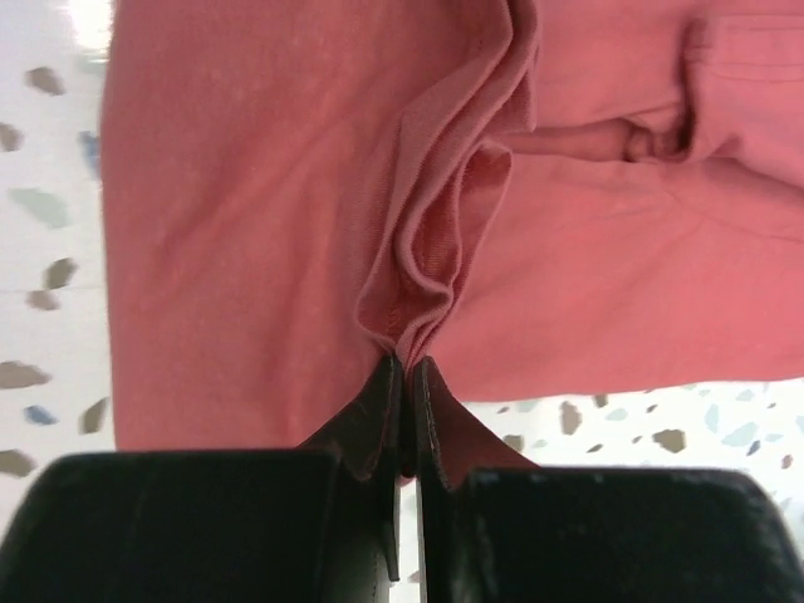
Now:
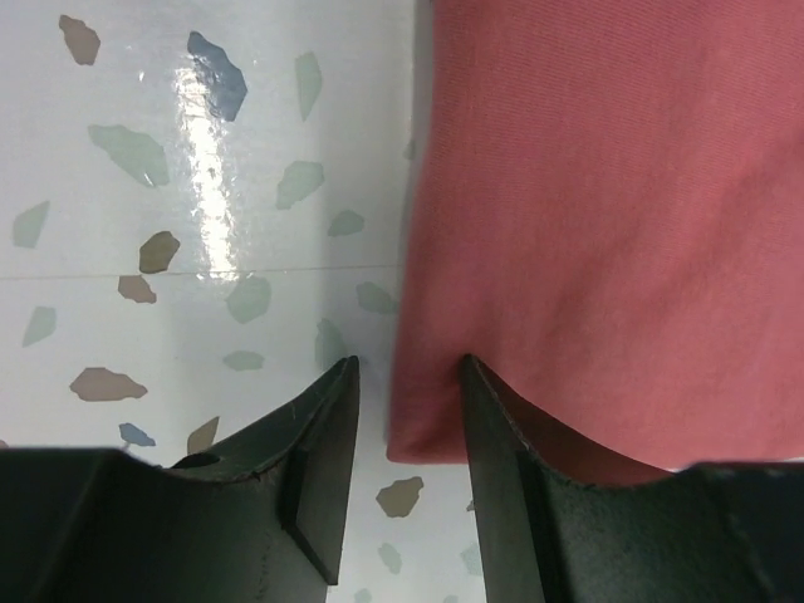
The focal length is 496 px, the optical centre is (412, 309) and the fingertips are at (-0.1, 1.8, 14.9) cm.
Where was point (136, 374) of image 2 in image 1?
[43, 364]
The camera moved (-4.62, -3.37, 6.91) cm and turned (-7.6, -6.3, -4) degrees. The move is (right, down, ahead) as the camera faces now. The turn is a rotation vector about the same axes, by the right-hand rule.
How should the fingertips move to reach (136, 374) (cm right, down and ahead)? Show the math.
Same point in image 1: (43, 364)
Lens distortion: small
Corrected for the turn = (43, 364) rotated by (7.6, 6.3, 4) degrees = (122, 274)
Shift in y = 274 - 374 = -100 px
Pixels from centre = 274 - 309 = -35 px
Depth = (focal length * move down - pixels from centre * move ahead) / shift = (496 * (-3.37) - (-35) * 6.91) / (-100) = (-1671.52 - (-241.85)) / (-100) = -1429.67 / (-100) = 14.3 cm
Right of the camera = (x - centre x) * depth / focal length = (136 - 412) * 14.3 / 496 = -8.0 cm
Down from the camera = (y - centre y) * depth / focal length = (374 - 309) * 14.3 / 496 = 1.9 cm
From the fingertips = (right, down, depth) - fingertips = (-8.0, 1.9, 14.3) - (-0.1, 1.8, 14.9) = (-7.9, 0.1, -0.6) cm
Between the fingers? no
